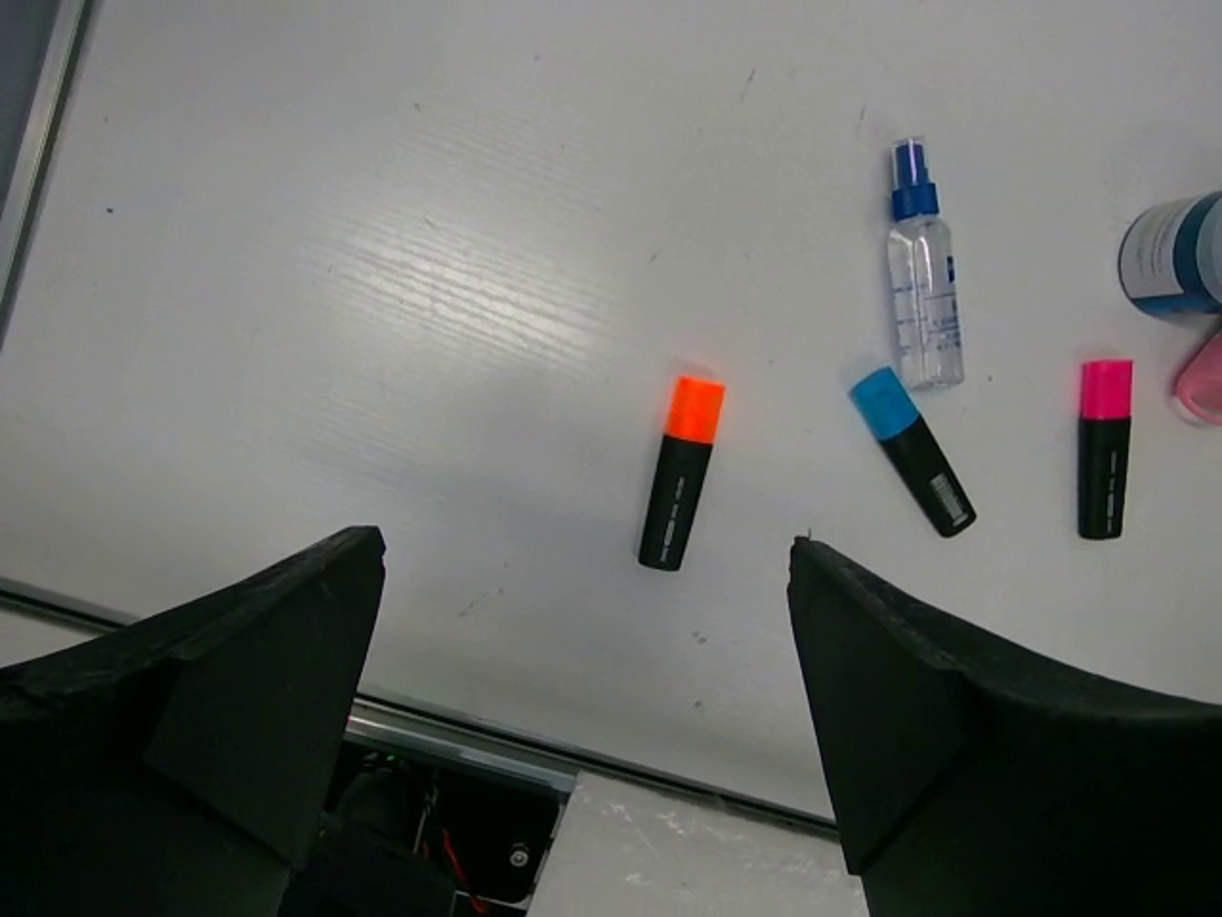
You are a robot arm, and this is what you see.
Edge to edge, the orange-capped highlighter at 690,438 spans 26 millimetres.
The maximum extent of the orange-capped highlighter at 690,438 is roughly 104 millimetres.
The breadth of the pink-capped highlighter at 1104,425 is about 26 millimetres.
From the image, the width of the blue-capped highlighter at 898,425 is estimated at 26 millimetres.
If the bottle at 919,243 and the pink-capped highlighter at 1104,425 were placed side by side, the bigger would be the bottle.
The z-distance from the camera to the bottle at 919,243 is 389 millimetres.
